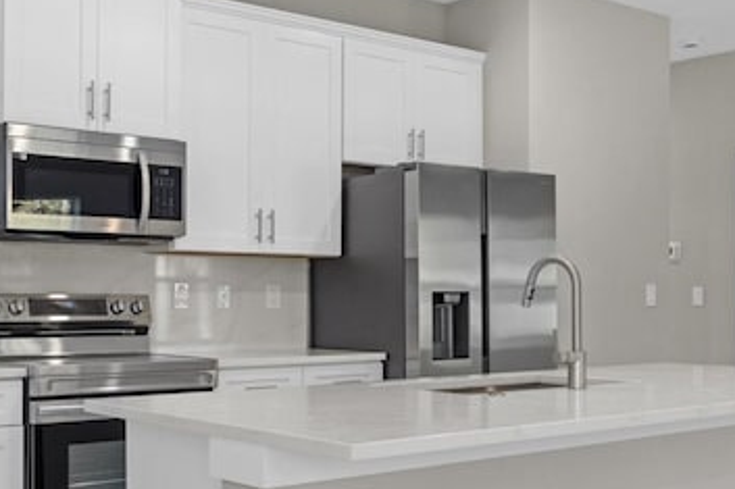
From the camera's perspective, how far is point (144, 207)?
4.22 meters

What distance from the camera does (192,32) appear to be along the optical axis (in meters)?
4.55

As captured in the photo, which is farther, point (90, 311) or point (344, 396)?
point (90, 311)

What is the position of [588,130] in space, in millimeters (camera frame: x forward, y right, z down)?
(5578, 1137, -589)

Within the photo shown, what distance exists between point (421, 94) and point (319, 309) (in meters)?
1.15

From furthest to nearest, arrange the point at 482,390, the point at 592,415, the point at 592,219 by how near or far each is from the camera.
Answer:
the point at 592,219
the point at 482,390
the point at 592,415

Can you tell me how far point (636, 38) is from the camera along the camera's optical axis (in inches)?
230

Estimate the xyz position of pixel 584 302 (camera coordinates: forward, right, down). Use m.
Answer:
(5.51, 1.11, 0.30)

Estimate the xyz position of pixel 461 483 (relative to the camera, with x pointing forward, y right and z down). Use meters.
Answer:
(2.50, 0.22, 0.56)

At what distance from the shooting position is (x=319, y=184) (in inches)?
195

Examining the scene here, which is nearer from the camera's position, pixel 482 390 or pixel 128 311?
pixel 482 390

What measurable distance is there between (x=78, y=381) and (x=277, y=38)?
179 centimetres

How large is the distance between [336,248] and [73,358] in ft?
4.26

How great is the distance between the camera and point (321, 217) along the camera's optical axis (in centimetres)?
496

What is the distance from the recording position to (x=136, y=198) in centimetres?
422

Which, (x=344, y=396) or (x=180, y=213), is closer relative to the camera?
(x=344, y=396)

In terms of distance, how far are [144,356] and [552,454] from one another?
2.16 metres

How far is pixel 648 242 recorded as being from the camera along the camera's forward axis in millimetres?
5854

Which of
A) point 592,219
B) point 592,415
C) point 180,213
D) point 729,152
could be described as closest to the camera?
point 592,415

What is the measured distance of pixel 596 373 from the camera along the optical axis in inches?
138

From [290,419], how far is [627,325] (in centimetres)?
385

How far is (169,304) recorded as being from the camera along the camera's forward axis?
15.6 ft

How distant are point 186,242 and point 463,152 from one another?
1.60 metres
